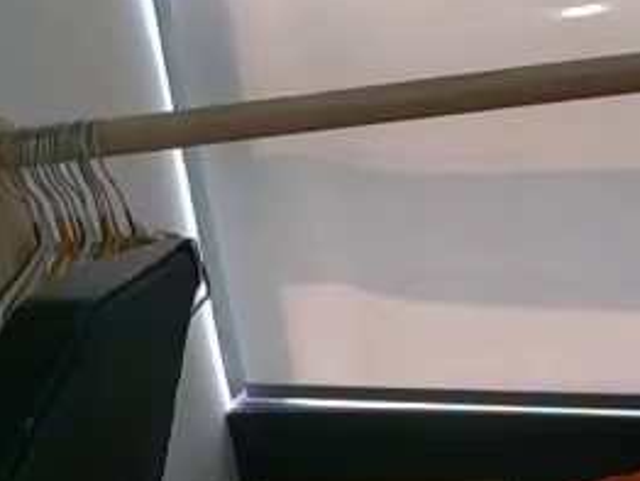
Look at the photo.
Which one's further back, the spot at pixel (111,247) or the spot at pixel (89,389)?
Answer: the spot at pixel (111,247)
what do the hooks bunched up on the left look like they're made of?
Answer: metal wire
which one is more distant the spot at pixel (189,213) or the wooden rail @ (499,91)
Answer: the spot at pixel (189,213)
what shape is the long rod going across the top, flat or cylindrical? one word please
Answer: cylindrical
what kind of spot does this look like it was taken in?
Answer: a closet or clothes rack area
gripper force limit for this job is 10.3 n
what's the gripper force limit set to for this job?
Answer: the gripper force limit is 10.3 n.
